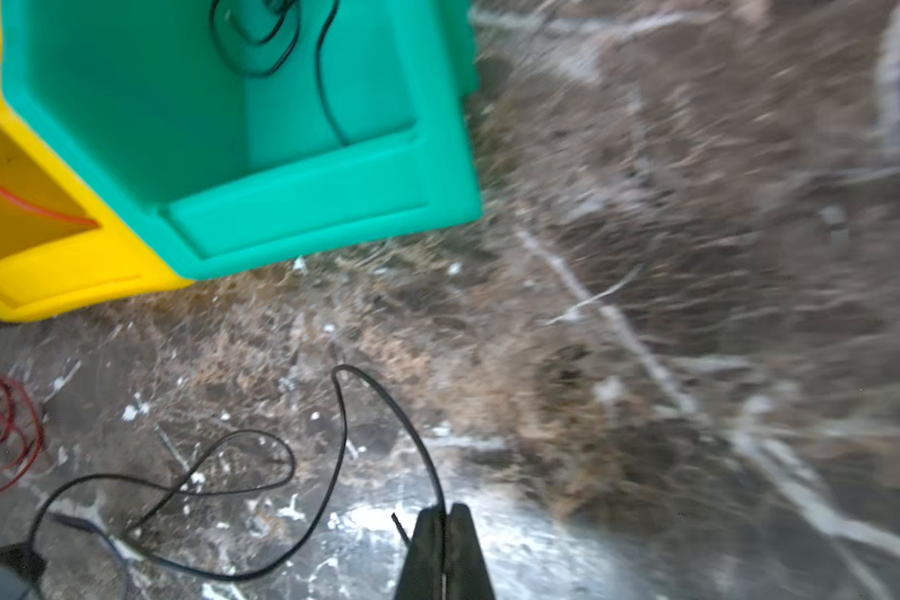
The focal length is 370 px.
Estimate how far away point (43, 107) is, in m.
0.101
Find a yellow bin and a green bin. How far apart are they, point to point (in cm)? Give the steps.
Yellow bin: at (28, 266), depth: about 15.6 cm
Green bin: at (211, 152), depth: about 15.1 cm
Gap in the image plane: about 9.2 cm
Depth gap = 15.6 - 15.1 = 0.5 cm
Distance = sqrt(gap in the image plane^2 + depth gap^2) = sqrt(9.2^2 + 0.5^2) = 9.2 cm
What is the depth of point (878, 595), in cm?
10.1
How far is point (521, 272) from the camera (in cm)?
13.5
